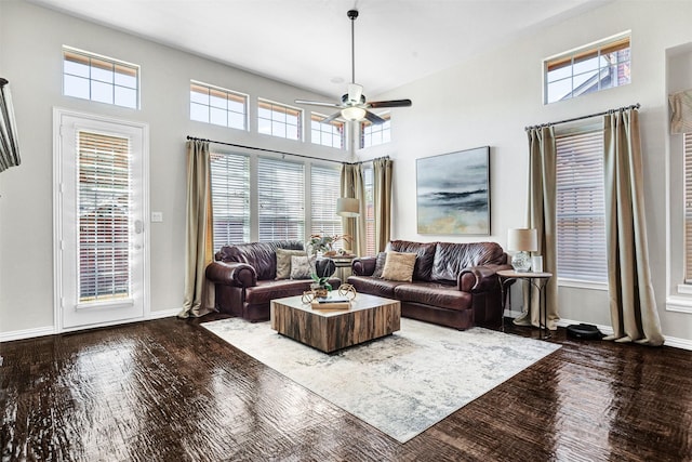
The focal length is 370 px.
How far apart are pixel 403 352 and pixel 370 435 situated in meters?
1.40

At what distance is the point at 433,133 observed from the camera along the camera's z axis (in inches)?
227

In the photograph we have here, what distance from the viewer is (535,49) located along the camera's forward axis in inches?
179

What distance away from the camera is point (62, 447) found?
6.32 feet

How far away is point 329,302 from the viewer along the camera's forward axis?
3.57m

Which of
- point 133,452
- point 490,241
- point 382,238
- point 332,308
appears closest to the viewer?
point 133,452

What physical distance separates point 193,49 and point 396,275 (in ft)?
13.6

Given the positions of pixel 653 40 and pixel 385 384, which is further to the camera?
pixel 653 40

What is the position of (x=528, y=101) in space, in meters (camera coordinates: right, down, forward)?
(2.30, -1.64, 4.64)

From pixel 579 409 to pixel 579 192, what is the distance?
2777 millimetres

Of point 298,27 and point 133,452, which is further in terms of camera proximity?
point 298,27

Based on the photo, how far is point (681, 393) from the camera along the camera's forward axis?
250cm

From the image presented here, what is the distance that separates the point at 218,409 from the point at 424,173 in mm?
4528

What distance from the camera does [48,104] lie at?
4.06m

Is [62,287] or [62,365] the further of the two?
[62,287]

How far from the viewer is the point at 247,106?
5.76 m

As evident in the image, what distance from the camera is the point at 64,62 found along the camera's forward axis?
166 inches

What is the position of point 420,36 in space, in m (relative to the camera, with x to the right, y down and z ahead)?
(0.92, -2.43, 4.58)

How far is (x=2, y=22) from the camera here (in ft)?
12.5

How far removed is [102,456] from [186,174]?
3856 mm

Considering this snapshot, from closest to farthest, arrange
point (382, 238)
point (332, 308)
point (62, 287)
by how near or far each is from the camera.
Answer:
point (332, 308) → point (62, 287) → point (382, 238)

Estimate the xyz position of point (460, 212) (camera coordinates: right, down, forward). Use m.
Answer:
(1.66, -0.27, 5.37)

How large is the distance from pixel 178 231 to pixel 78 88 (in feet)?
6.59
